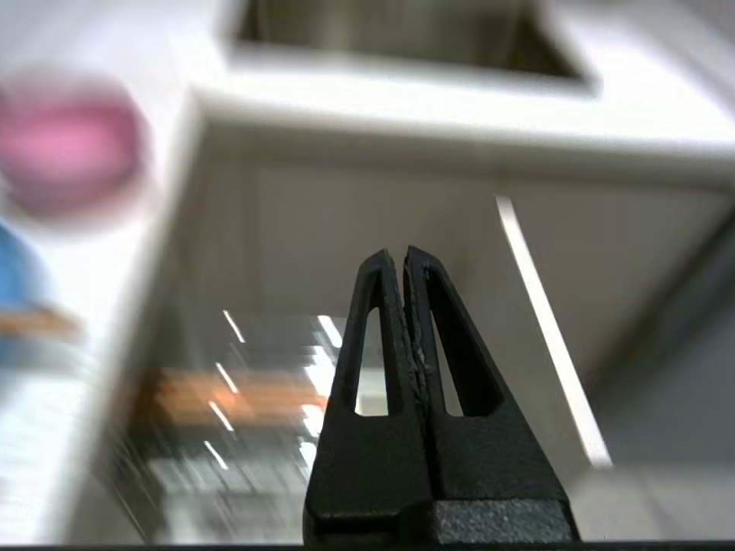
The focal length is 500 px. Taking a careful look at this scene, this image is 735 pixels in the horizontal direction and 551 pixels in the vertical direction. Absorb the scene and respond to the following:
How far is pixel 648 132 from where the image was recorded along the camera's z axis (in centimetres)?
60.1

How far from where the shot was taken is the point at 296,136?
591 mm

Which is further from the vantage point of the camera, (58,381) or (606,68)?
(606,68)

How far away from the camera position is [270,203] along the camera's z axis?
0.664m

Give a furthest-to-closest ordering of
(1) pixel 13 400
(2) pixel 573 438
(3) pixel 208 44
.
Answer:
(3) pixel 208 44 → (2) pixel 573 438 → (1) pixel 13 400

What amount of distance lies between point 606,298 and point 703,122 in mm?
359

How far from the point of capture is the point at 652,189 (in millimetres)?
708

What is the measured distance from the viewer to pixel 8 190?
0.381 meters

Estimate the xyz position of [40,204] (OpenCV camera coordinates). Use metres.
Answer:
(-0.250, -0.054, 0.375)

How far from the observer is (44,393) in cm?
27.7

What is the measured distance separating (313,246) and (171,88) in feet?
0.974

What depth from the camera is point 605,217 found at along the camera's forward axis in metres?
0.739

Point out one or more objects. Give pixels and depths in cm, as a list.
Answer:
- pink bowl (60, 148): 37.8 cm

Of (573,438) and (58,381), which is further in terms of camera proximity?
(573,438)

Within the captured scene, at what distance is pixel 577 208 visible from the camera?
71.8 cm

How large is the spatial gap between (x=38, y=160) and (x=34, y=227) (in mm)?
50

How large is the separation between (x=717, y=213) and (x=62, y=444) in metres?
0.867

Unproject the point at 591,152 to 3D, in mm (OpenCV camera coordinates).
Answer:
(283, -156, 641)
